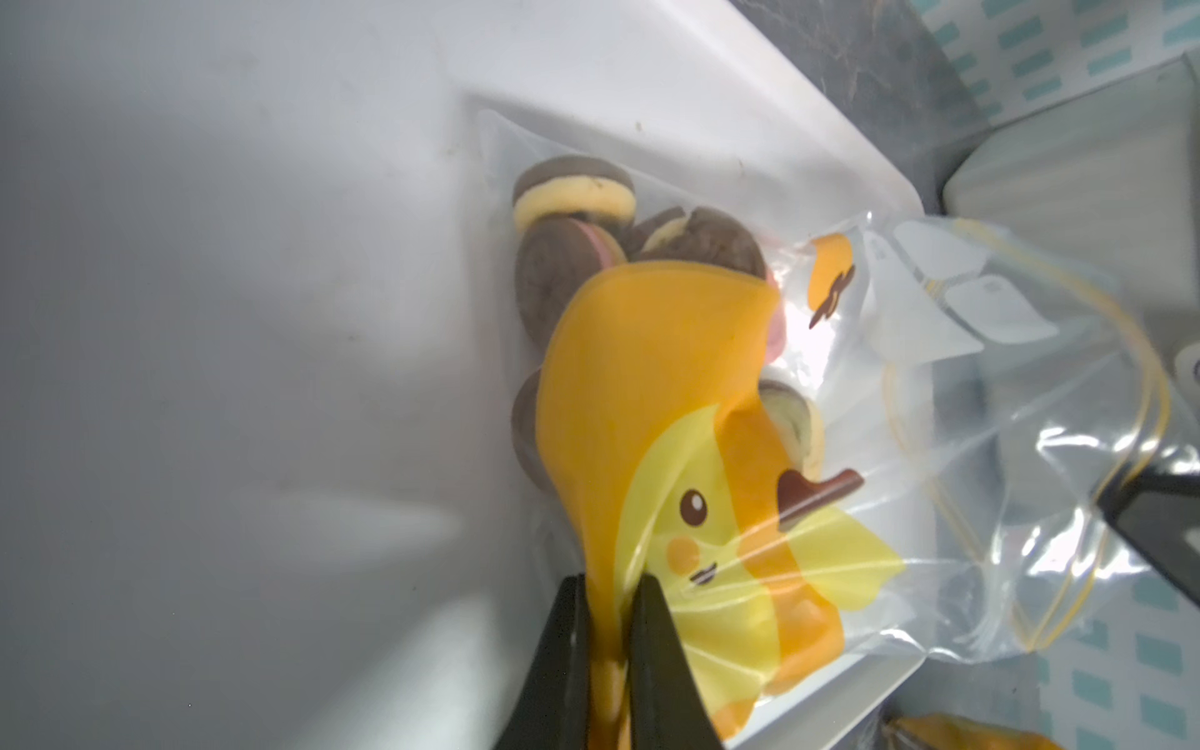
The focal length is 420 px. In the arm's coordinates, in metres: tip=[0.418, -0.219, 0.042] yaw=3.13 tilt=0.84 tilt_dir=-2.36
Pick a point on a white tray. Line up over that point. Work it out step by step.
White tray: at (269, 558)
Spot straight below the gripper: (549, 568)
Error right in the image ~ -0.061 m
Error up in the image ~ 0.014 m
Image right, in the arm's axes = (cos(yaw), sin(yaw)) = (cos(3.13), sin(3.13)) = (-1.000, 0.012)
Image up, in the arm's axes = (-sin(yaw), cos(yaw)) = (-0.012, -1.000)
Move = error right * image right + error up * image up = -0.061 * (-1.000, 0.012) + 0.014 * (-0.012, -1.000) = (0.061, -0.015) m
Goal = tip + move = (0.418, -0.219) + (0.061, -0.015) = (0.479, -0.234) m
Distance to move = sqrt(0.061**2 + (-0.015)**2) = 0.063 m
Lined up before moving (within 0.02 m)? 0.063 >= 0.02, so no
